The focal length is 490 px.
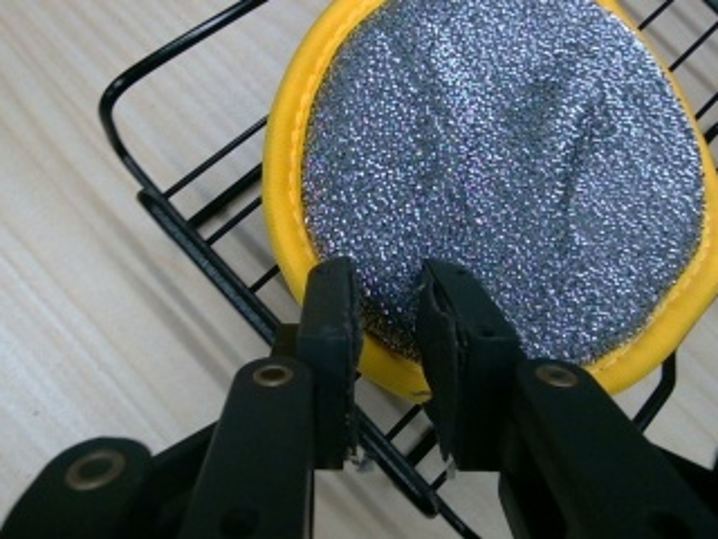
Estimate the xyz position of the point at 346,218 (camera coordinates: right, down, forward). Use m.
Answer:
(-0.003, -0.011, 0.110)

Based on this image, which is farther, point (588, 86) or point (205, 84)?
point (205, 84)

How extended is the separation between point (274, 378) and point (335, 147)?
0.061 m

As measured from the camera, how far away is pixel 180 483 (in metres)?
0.061

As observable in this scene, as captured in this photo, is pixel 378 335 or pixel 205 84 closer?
pixel 378 335

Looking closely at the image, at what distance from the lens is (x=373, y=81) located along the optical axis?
0.373 ft

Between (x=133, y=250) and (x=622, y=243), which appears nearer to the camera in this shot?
(x=622, y=243)

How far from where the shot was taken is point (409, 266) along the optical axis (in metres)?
0.108

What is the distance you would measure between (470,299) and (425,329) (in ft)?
0.041

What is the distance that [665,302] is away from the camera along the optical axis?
0.131 metres

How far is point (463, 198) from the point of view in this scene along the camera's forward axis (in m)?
0.110

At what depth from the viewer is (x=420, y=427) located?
162 millimetres

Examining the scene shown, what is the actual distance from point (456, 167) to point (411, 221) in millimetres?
16

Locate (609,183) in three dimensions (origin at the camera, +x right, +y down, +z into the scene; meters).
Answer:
(0.058, -0.020, 0.115)

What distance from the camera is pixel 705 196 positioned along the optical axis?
13.2 cm

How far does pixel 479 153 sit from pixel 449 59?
2.4 centimetres

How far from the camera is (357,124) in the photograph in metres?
0.112

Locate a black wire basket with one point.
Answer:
[194, 185]
